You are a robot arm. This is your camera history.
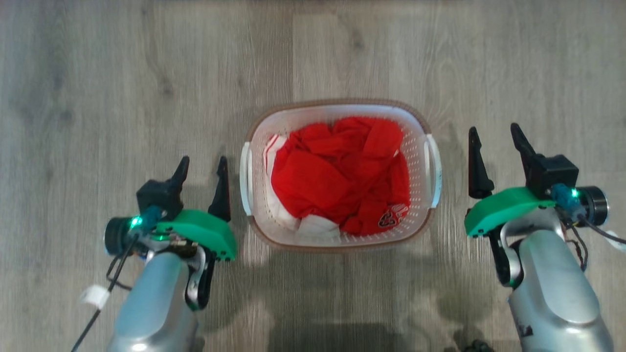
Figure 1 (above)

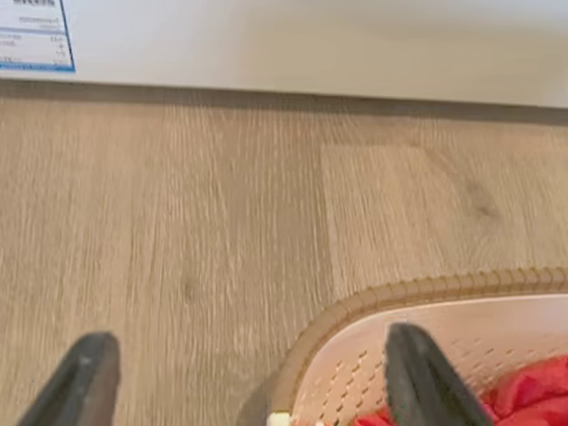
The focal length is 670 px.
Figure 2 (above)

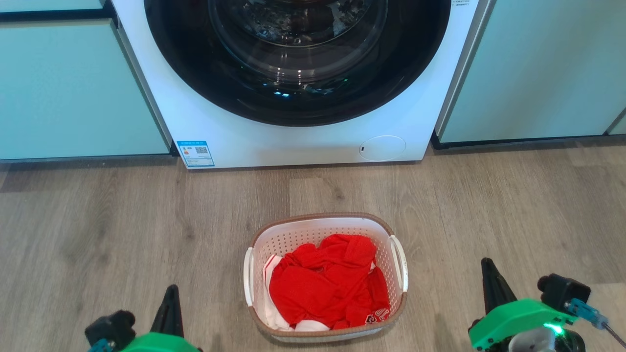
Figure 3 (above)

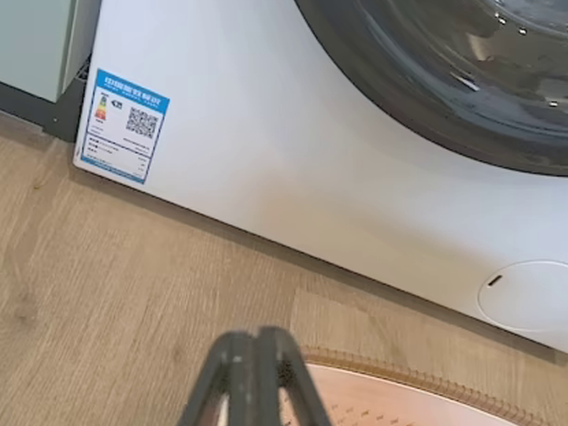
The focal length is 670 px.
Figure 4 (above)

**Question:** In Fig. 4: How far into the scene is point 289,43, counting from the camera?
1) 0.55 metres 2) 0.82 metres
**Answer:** 1

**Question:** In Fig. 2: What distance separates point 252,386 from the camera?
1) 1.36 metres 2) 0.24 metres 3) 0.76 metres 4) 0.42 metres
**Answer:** 4

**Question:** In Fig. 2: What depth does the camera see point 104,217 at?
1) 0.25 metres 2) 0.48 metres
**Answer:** 2

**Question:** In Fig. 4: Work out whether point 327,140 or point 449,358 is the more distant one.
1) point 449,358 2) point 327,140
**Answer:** 1

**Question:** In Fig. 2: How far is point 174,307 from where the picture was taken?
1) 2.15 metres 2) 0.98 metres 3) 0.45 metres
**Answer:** 3

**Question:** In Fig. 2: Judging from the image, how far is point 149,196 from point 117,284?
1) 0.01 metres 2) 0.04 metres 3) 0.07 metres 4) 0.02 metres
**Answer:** 3

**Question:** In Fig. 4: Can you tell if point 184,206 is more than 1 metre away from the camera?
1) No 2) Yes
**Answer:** 1

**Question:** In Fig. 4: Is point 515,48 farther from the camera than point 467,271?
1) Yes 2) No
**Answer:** 2

